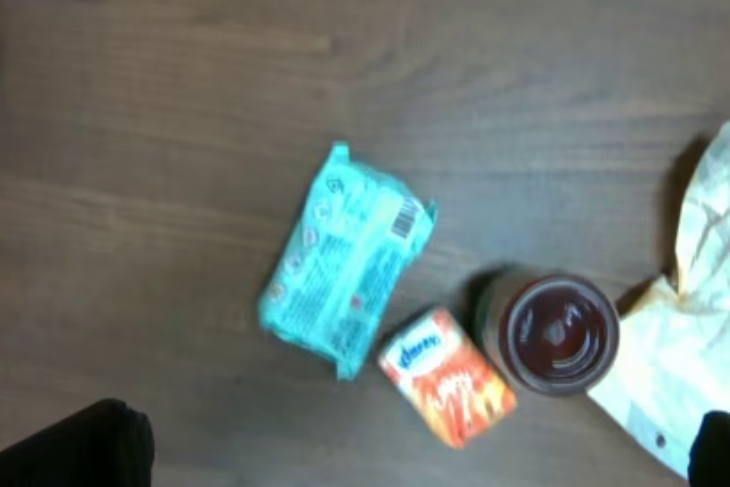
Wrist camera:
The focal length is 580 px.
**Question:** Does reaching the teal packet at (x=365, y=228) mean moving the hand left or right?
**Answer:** Left.

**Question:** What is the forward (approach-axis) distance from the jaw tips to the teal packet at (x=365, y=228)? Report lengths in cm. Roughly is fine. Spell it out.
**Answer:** Twenty-four centimetres.

